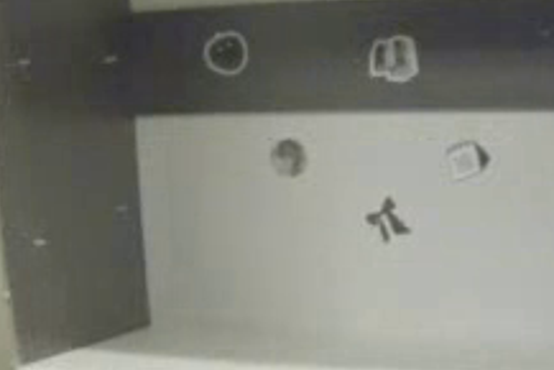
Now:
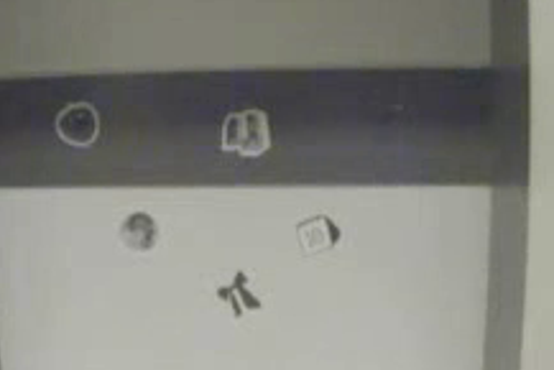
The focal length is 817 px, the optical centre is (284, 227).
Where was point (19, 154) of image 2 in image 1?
[167, 83]
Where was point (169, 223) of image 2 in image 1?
[318, 149]
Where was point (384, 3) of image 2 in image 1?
out of view
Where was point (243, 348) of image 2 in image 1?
[392, 273]
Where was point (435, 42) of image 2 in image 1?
out of view
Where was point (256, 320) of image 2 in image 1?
[405, 245]
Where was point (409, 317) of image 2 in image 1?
out of view
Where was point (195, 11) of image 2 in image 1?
out of view
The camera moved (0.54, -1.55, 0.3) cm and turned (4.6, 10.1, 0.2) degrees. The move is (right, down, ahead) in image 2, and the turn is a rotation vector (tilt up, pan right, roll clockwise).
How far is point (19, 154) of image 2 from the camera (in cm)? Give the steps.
In image 1: (167, 83)
Lens distortion: too large to triangulate
Depth ≈ 81.2 cm
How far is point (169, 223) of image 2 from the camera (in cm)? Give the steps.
In image 1: (318, 149)
Lens distortion: too large to triangulate
Depth ≈ 82.3 cm
